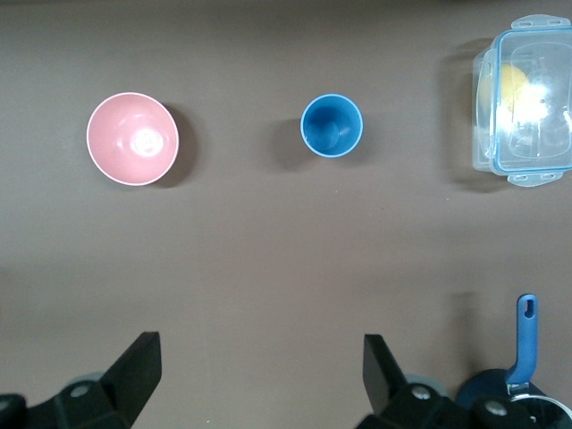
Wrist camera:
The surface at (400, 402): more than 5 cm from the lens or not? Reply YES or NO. YES
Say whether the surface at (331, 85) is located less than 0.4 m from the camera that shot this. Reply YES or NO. NO
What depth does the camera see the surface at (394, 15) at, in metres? 0.547 m, roughly.
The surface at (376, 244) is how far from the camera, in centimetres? The surface at (376, 244) sits about 59.3 cm away.
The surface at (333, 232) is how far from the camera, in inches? 23.2 in from the camera.
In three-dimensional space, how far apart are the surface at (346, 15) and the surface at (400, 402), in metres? It comes to 0.583 m.
